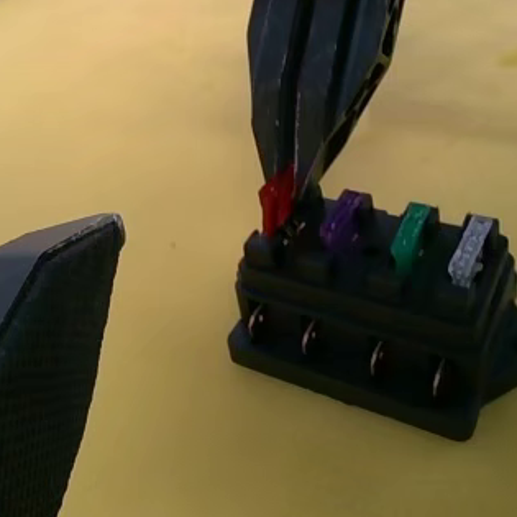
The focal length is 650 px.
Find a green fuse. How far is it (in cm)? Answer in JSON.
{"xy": [406, 245], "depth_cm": 15.6}
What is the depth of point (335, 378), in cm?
16.1
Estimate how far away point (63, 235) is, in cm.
8.7
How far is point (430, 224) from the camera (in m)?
0.16
